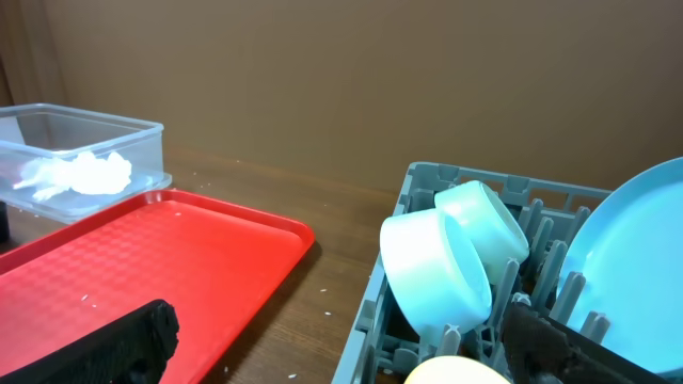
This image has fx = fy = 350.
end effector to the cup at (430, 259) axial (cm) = 14
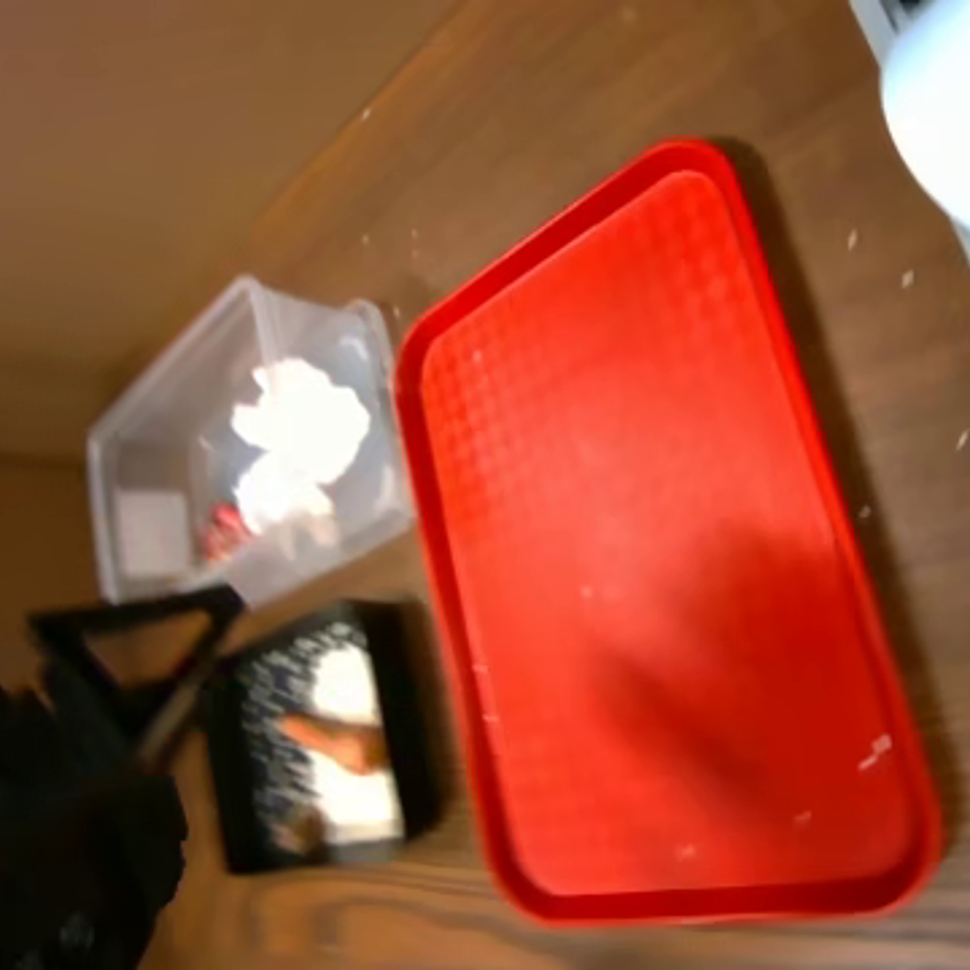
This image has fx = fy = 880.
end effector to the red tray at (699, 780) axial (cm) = 29
